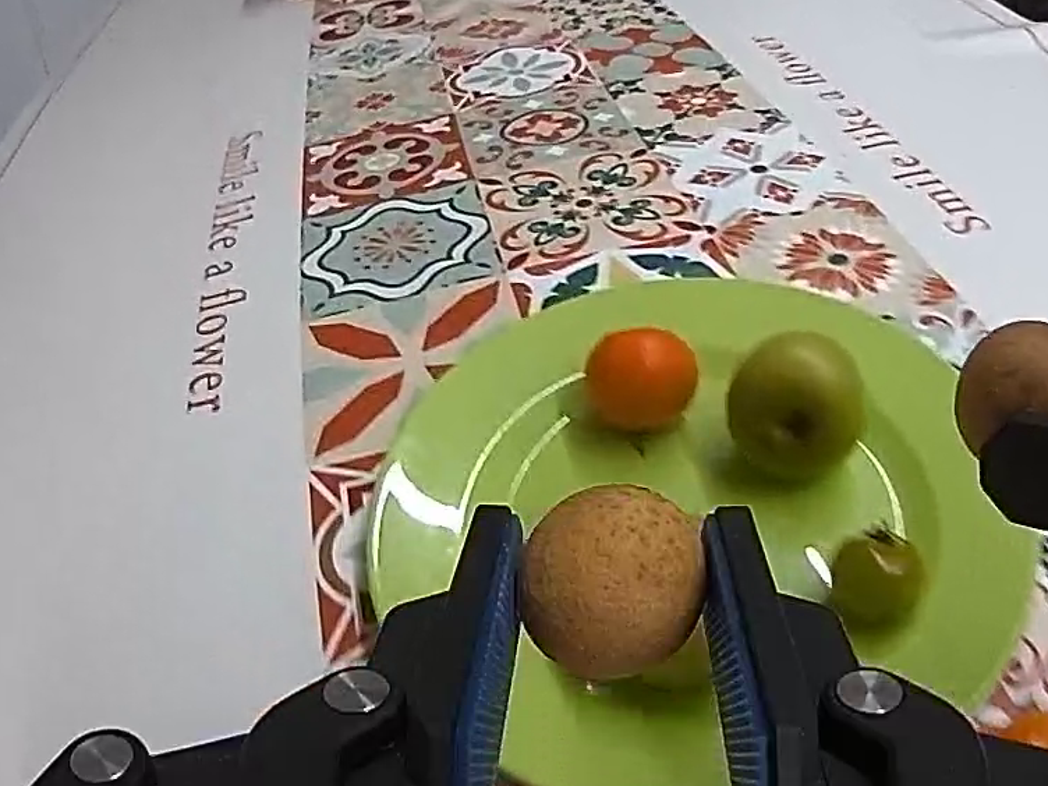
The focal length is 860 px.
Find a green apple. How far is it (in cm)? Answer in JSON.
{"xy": [797, 404], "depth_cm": 27.1}
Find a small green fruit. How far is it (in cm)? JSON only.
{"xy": [878, 574], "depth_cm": 23.6}
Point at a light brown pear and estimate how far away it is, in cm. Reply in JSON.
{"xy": [613, 581], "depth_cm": 10.9}
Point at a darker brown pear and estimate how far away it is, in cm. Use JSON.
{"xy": [1029, 383], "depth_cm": 12.6}
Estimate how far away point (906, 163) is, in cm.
46.6
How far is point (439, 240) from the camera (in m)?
0.429
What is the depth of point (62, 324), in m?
0.399
